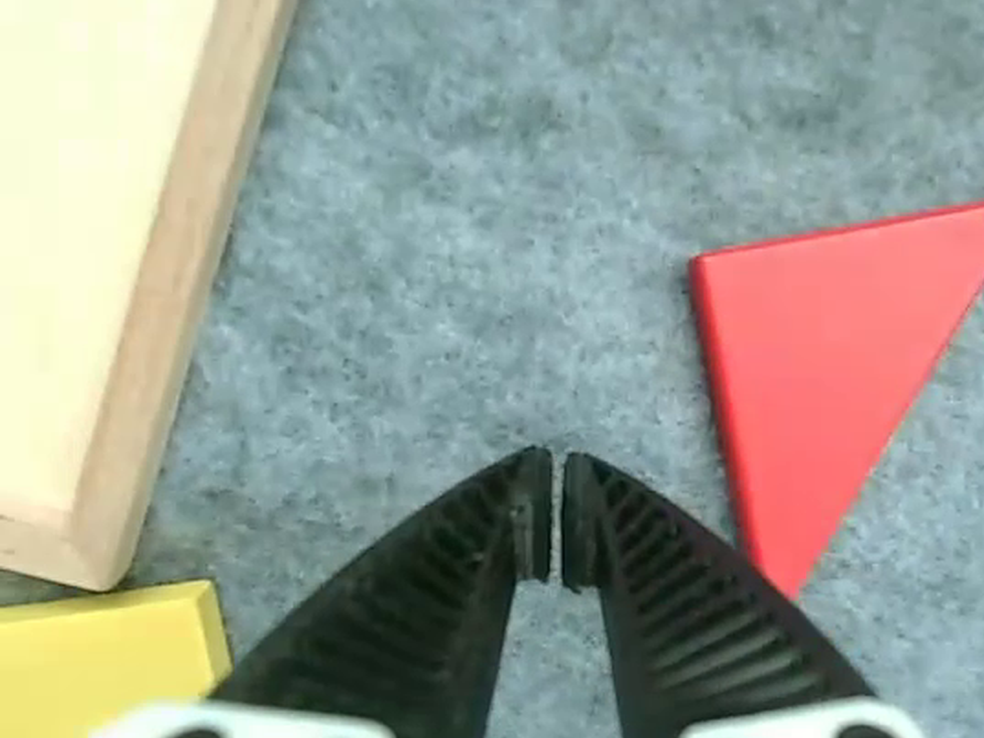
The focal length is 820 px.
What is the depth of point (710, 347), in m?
0.157
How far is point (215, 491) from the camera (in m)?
0.156
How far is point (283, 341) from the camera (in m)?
0.153
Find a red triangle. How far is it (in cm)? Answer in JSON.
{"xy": [829, 325], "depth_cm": 15.7}
